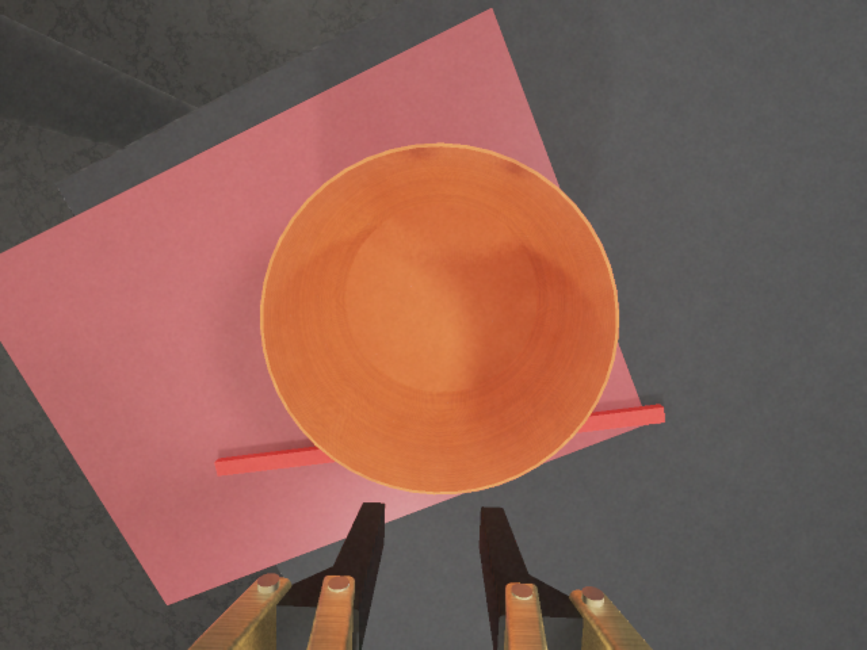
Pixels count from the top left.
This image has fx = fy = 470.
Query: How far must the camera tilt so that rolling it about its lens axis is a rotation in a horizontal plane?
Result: 12 deg
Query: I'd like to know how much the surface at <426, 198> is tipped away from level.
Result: 62 deg
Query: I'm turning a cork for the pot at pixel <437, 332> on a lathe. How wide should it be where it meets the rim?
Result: 14.9 cm
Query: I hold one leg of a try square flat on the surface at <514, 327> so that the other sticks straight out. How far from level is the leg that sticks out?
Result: 90 deg
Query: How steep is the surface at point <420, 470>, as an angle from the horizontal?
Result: 88 deg
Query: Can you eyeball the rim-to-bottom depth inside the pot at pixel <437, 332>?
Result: 8.5 cm
